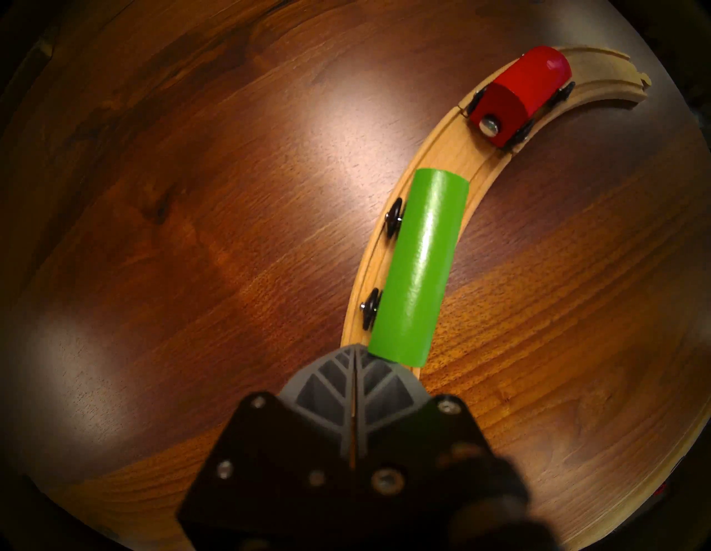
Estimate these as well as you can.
depth of the green carriage at <419, 265> (cm): 10
3D dist the green carriage at <419, 265> to the spot at pixel <233, 130> (cm): 13
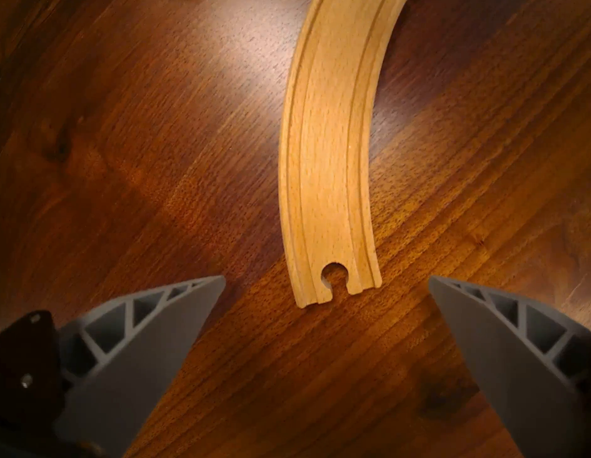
depth of the spot at pixel <321, 224> (cm): 13
3D dist the spot at pixel <513, 27> to the spot at pixel <377, 116> (cm): 9
